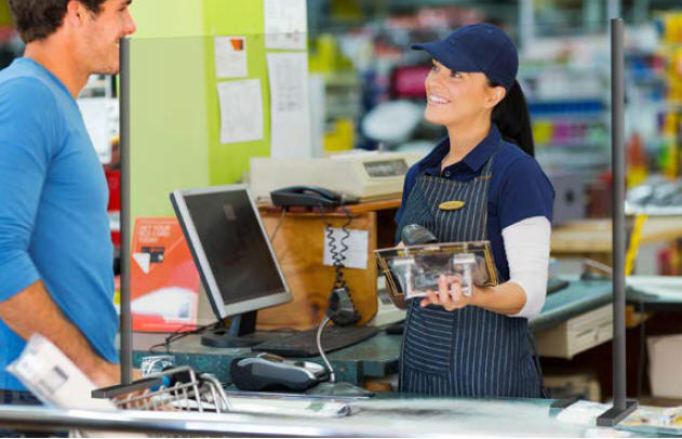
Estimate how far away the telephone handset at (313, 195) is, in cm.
345.7
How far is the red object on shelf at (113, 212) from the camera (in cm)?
385.0
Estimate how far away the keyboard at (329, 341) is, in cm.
317.8
